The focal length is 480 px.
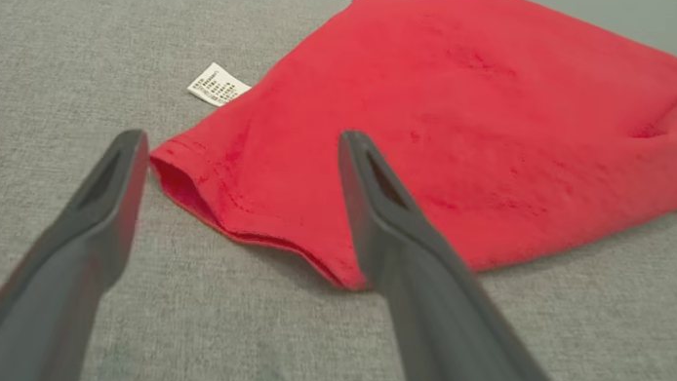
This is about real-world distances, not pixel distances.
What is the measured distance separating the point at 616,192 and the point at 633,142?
0.024 meters

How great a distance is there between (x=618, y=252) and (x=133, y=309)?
20.2 centimetres

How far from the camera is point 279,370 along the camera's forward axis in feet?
0.519

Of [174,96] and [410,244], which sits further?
[174,96]

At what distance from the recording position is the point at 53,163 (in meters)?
0.175

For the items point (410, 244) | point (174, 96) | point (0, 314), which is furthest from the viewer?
point (174, 96)

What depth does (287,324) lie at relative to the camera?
0.168 m

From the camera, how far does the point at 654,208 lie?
0.234 meters

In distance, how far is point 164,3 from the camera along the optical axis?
0.281 meters

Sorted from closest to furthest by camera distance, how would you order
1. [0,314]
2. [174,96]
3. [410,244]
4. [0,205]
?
1. [0,314]
2. [410,244]
3. [0,205]
4. [174,96]

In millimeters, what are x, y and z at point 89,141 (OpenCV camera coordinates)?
(-105, -19, 187)

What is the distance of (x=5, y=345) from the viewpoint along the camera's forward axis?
0.190 ft

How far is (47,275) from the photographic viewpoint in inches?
2.62

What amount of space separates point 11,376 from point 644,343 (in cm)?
21.8

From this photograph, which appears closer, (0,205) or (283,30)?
(0,205)

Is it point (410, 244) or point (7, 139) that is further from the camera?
point (7, 139)

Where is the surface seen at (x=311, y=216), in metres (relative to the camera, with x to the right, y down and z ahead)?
(-0.010, 0.010, 0.185)

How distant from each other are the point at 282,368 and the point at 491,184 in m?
0.110

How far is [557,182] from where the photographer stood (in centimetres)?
21.3

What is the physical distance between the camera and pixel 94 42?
233 millimetres

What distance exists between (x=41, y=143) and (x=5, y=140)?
15mm

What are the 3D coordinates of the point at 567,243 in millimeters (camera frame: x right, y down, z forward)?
(88, 19, 215)

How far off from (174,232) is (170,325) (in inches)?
1.38
